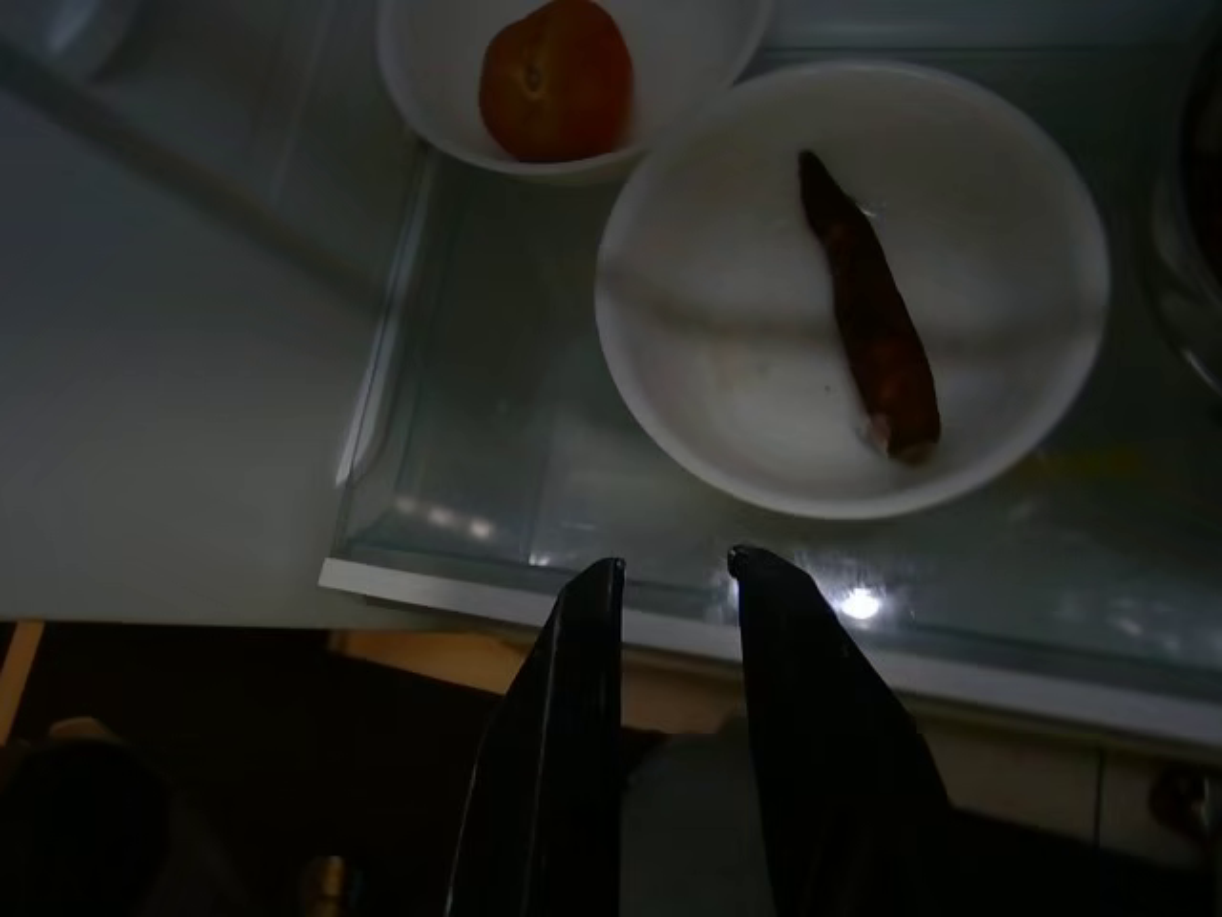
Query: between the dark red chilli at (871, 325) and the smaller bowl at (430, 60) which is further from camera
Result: the smaller bowl
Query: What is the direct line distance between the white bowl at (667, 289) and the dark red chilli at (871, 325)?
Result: 0.072m
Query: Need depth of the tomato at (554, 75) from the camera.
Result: 0.282m
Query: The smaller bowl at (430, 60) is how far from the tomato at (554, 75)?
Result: 0.062m
